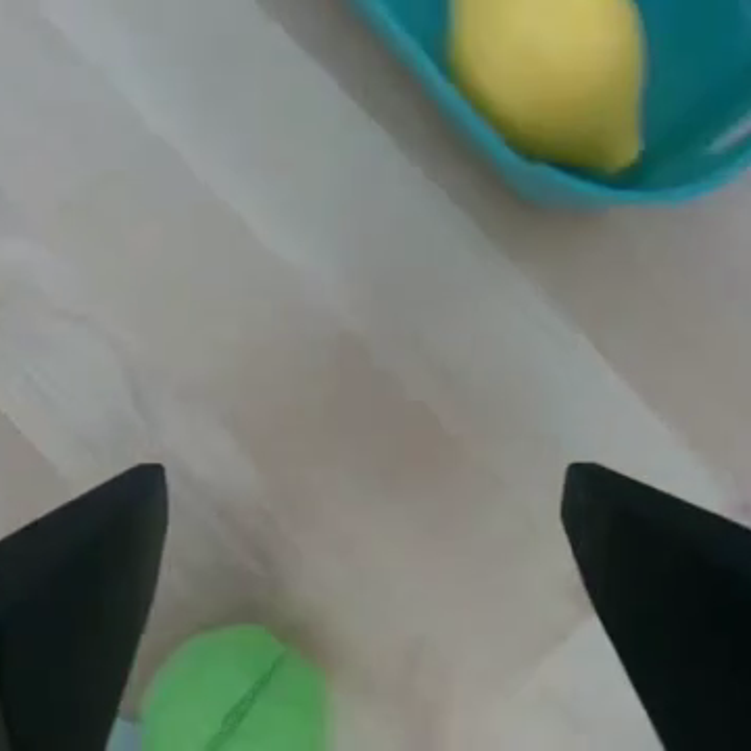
Report the depth value at the ball at pixel (x=232, y=689). [mm]
Answer:
177
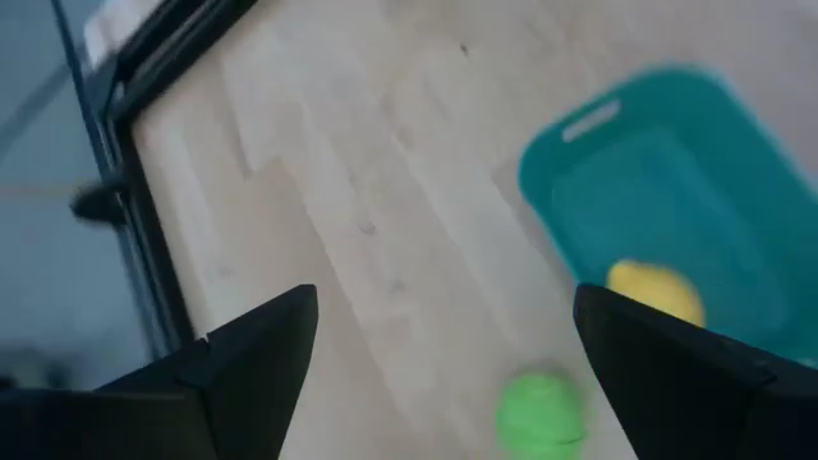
Report the depth value at the tupperware at pixel (x=678, y=179). [mm]
Answer:
235
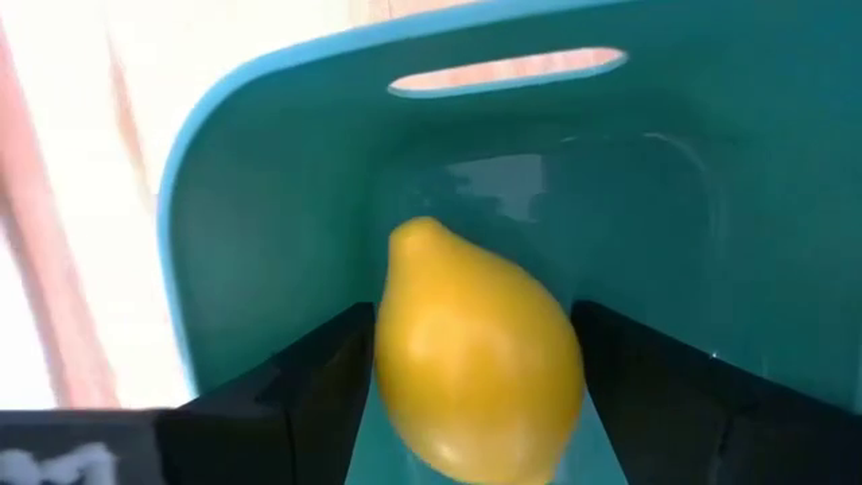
Report the depth value at the yellow lemon at pixel (x=480, y=357). [mm]
Answer:
81
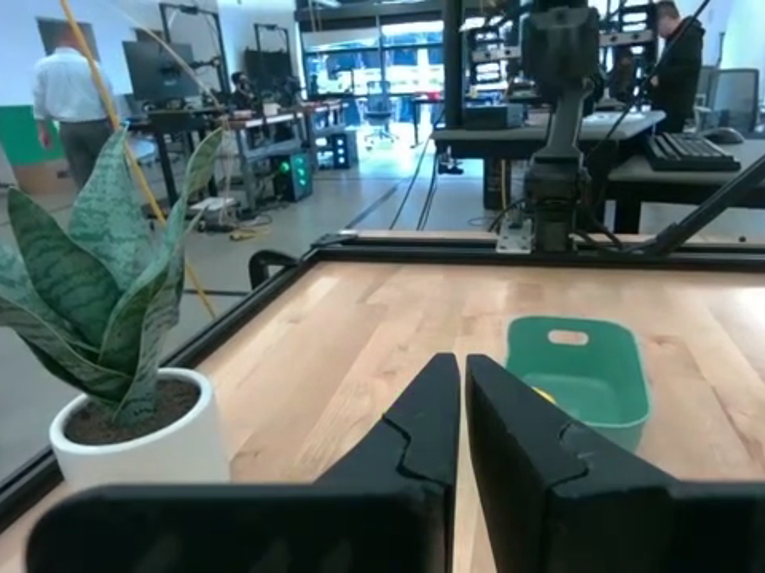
Report the depth value at the tupperware at pixel (x=582, y=374). [mm]
Answer:
457
